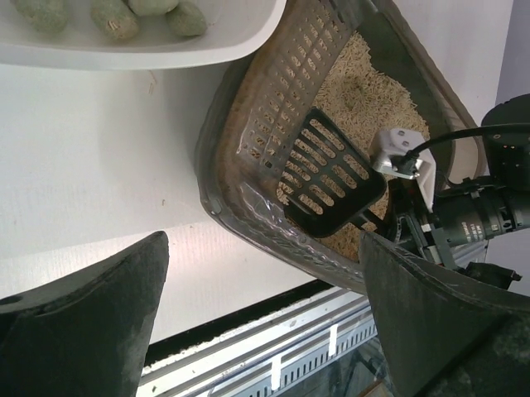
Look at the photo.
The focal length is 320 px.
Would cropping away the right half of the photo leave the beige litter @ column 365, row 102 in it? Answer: no
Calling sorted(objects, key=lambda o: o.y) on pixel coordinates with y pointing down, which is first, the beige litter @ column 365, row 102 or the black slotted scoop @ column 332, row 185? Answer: the beige litter
